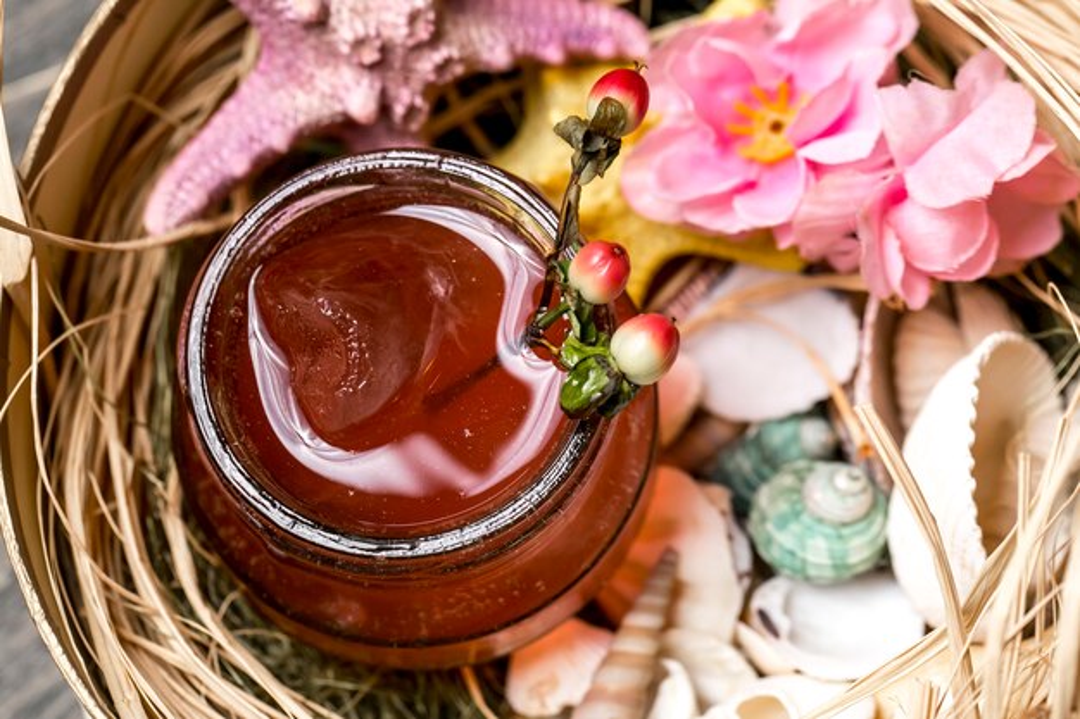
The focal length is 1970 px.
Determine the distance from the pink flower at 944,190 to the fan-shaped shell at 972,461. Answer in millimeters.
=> roughly 46 mm
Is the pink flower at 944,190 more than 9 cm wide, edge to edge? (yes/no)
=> no
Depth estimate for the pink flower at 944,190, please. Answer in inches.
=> Estimated at 13.2 in.
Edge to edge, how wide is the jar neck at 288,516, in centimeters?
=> 6.4 cm or so.
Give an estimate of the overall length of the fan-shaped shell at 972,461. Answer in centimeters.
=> Looks like 5.1 cm.
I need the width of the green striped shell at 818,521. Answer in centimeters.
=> 2.4 cm or so.
